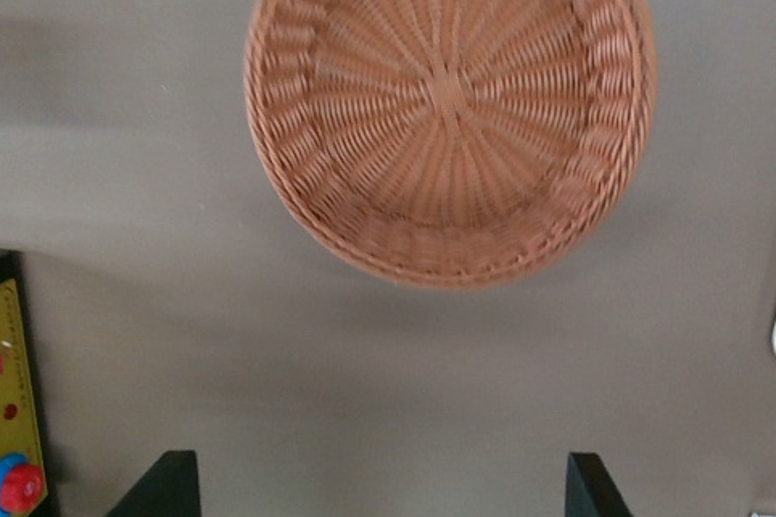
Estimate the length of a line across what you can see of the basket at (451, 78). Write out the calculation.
Physical size ≈ 29.1 cm
Opposite edges: (243, 78), (656, 78)
Apparent size = 656 − 243 = 413 px
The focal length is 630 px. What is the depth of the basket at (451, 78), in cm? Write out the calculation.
Depth = focal length × physical size ÷ apparent size = 630 × 29.1 ÷ 413 = 44.4 cm
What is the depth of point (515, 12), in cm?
46.7
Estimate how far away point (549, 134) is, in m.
0.494
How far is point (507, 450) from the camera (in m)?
0.596
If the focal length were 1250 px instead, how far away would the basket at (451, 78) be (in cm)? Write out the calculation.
Depth = focal length × physical size ÷ apparent size = 1250 × 29.1 ÷ 413 = 88.1 cm
